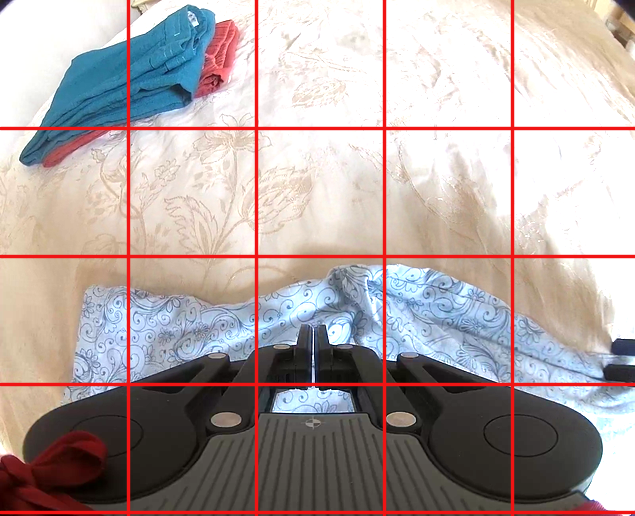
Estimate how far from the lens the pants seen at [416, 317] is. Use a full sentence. Seen from the camera, the pants seen at [416, 317] lie at a depth of 174 millimeters.
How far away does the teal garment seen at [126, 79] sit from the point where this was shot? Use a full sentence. The distance between the lens and the teal garment seen at [126, 79] is 236 millimeters.
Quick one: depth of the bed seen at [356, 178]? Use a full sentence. Relative to the camera, the bed seen at [356, 178] sits at a depth of 220 millimeters.
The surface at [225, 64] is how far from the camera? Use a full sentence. From the viewpoint of this photo, the surface at [225, 64] is 301 millimeters away.
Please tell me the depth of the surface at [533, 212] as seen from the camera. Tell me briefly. The scene depth at the surface at [533, 212] is 203 millimeters.
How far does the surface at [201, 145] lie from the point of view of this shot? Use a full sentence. Relative to the camera, the surface at [201, 145] sits at a depth of 244 millimeters.
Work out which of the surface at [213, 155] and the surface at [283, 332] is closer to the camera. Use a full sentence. Of the surface at [213, 155] and the surface at [283, 332], the camera is closer to the surface at [283, 332].
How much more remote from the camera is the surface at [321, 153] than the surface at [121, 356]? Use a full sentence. From the camera, the surface at [321, 153] is more distant than the surface at [121, 356] by 45 millimeters.
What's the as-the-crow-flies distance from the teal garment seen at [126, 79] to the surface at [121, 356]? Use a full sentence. The 3D distance between the teal garment seen at [126, 79] and the surface at [121, 356] comes to 292 millimeters.
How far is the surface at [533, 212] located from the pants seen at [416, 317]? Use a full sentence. The surface at [533, 212] and the pants seen at [416, 317] are 155 millimeters apart.
